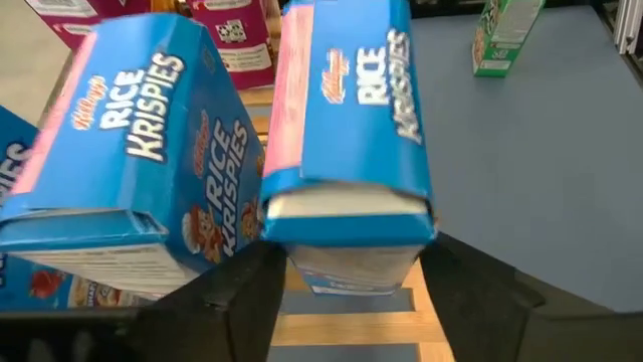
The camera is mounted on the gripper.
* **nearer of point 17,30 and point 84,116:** point 84,116
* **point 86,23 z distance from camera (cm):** 18
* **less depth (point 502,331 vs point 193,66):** point 502,331
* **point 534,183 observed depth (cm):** 37
